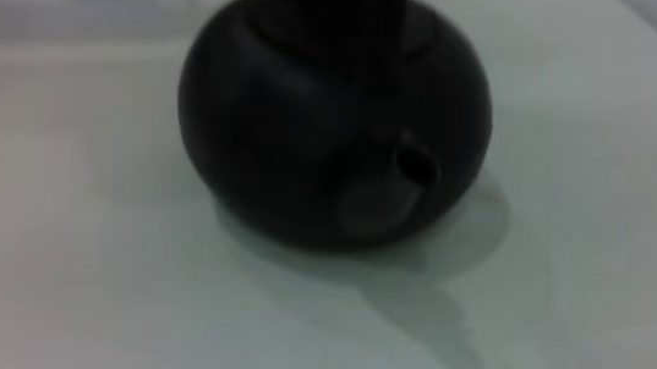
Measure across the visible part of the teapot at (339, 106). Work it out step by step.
Actual span ~ 11.8 cm
Opposite edges: (219, 199), (450, 22)
Span in the image = sqrt((450 - 219)**2 + (199 - 22)**2) = 291 px
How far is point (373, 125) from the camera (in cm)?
25.9
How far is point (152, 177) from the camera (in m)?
0.343
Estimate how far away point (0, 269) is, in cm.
29.0
